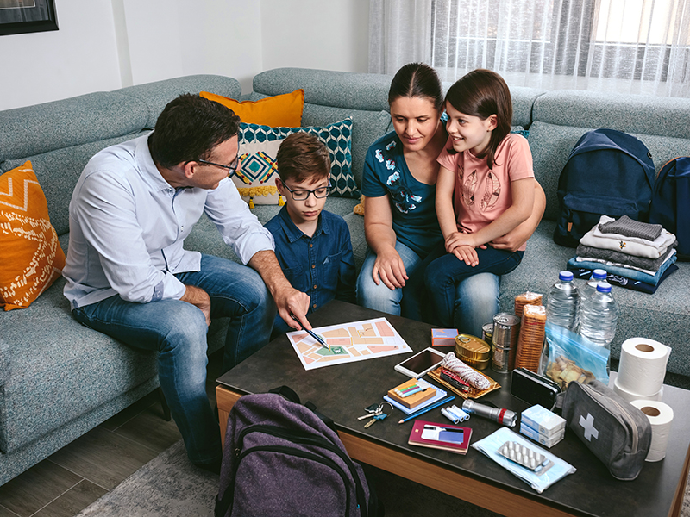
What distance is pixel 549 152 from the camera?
2416 mm

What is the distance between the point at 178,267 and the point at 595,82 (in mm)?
2236

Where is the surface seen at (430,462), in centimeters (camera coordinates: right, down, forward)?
(17, 40, 121)

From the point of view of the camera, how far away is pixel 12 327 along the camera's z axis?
1.69 meters

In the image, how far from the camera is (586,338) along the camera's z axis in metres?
1.49

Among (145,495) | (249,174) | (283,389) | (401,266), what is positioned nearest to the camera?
(283,389)

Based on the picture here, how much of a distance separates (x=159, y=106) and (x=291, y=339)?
146cm

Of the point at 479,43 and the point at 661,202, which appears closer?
the point at 661,202

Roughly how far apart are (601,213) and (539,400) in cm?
107

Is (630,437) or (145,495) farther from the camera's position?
(145,495)

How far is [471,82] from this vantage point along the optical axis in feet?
5.94

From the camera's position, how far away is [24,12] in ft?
8.33

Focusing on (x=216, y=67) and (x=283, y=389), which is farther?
(x=216, y=67)

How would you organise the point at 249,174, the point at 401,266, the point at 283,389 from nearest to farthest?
the point at 283,389
the point at 401,266
the point at 249,174

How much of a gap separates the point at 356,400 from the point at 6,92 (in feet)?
6.97

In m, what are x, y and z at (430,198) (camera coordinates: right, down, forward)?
(0.29, -0.21, 2.10)

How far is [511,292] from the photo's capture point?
2.00 m

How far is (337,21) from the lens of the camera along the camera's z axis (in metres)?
3.60

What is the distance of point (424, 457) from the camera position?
1209 millimetres

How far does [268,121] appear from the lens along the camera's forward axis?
284cm

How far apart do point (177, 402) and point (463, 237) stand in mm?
999

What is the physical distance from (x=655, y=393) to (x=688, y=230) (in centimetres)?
101

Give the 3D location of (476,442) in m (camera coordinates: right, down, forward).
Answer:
(0.26, 0.37, 1.23)
